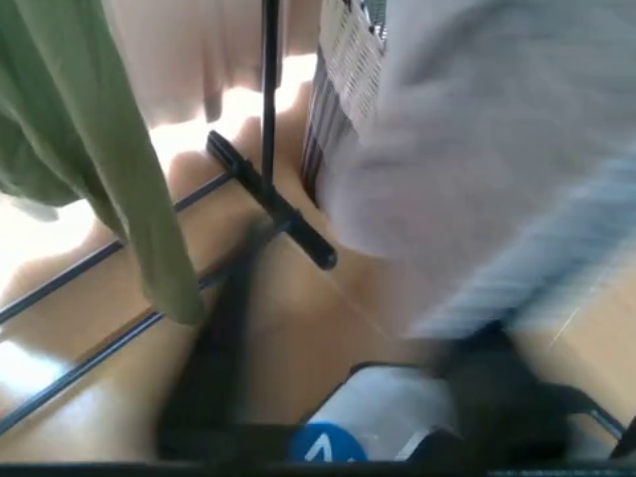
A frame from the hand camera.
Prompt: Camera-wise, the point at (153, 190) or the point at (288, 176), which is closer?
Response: the point at (153, 190)

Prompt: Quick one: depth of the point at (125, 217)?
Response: 300 millimetres

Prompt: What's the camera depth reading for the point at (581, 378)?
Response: 812 millimetres

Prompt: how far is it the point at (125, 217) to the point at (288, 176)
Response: 625 millimetres

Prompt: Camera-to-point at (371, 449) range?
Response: 450 millimetres

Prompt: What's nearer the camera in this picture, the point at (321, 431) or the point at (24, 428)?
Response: the point at (321, 431)

